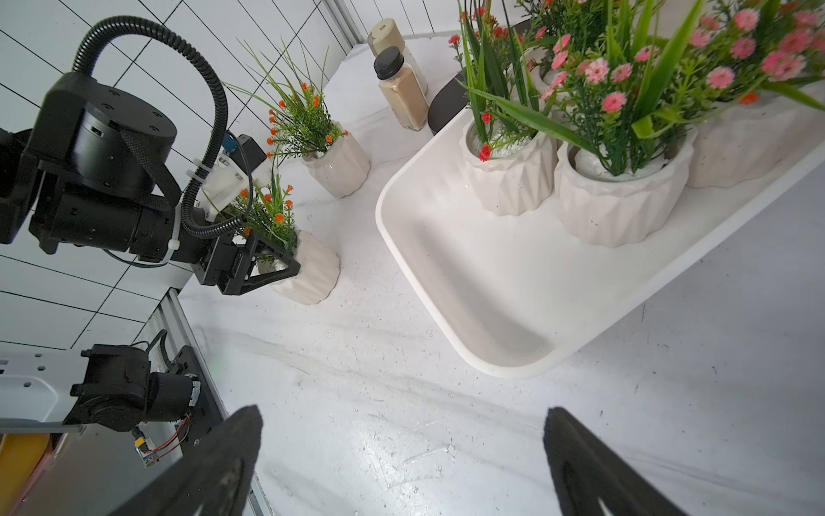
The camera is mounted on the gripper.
The potted gypsophila at <307, 136> sits on which side of the fingers, left or right? Tell me briefly.
=> Left, judging by the image.
How deep is the potted gypsophila at <307, 136> relative to the fingertips, in the gripper's pointing direction? Tell me briefly.
=> The potted gypsophila at <307, 136> is 36.8 centimeters ahead.
The potted gypsophila at <307, 136> - up or down from the tool axis in the wrist image? Tell me briefly.
=> Shift up.
